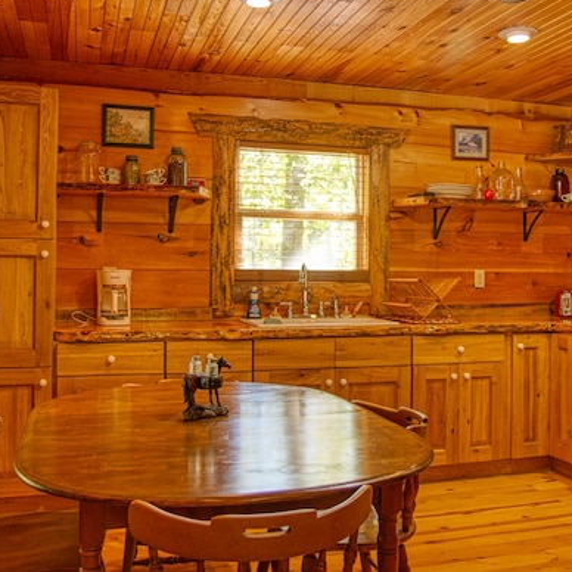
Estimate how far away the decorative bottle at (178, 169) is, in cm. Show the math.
Endpoints: (177, 146), (176, 186)
Physical span ≈ 22.1 cm
Span in pixels = √((177 - 176)² + (186 - 146)²) = 40 px
Focal length ≈ 710 px
Depth = focal length · physical span / span in pixels = 710 · 22.1 / 40 = 392.3 cm
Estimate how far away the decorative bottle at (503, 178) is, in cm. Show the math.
Endpoints: (501, 161), (501, 200)
Physical span ≈ 25.5 cm
Span in pixels = 200 - 161 = 39 px
Depth = focal length · physical span / span in pixels = 710 · 25.5 / 39 = 464.2 cm
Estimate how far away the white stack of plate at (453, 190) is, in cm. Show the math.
Endpoints: (426, 189), (473, 191)
Physical span ≈ 28.9 cm
Span in pixels = √((473 - 426)² + (191 - 189)²) = 47 px
Depth = focal length · physical span / span in pixels = 710 · 28.9 / 47 = 436.6 cm
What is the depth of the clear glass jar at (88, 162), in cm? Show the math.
Endpoints: (88, 141), (88, 183)
Physical span ≈ 22.7 cm
Span in pixels = 183 - 141 = 42 px
Depth = focal length · physical span / span in pixels = 710 · 22.7 / 42 = 383.7 cm
